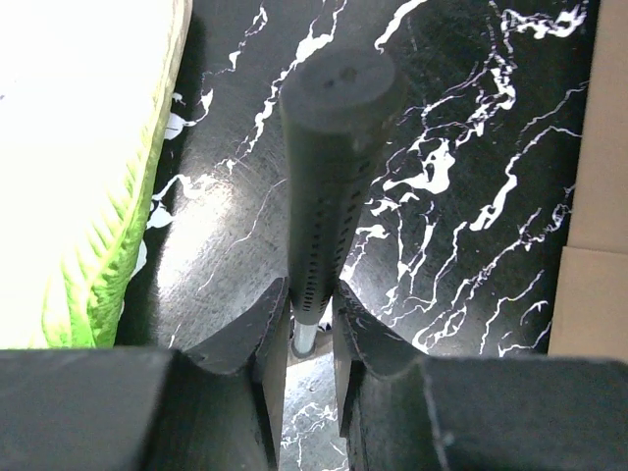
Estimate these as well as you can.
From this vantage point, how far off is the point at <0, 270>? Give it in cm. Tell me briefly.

17.9 cm.

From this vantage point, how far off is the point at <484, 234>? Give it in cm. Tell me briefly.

28.8 cm.

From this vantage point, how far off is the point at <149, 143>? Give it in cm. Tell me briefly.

21.1 cm.

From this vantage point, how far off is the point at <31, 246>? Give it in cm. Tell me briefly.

18.0 cm.

